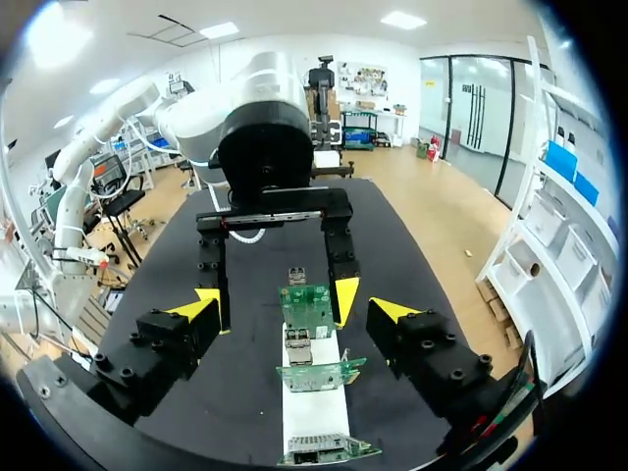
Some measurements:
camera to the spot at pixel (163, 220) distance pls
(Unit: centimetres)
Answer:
207.1cm
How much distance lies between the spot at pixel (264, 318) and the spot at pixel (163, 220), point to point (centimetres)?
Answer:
237.4cm
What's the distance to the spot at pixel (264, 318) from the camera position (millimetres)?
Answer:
310mm
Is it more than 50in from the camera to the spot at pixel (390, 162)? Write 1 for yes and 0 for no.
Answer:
1
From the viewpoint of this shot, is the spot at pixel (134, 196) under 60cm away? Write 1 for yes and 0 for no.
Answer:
0
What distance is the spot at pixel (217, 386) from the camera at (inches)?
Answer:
8.3in
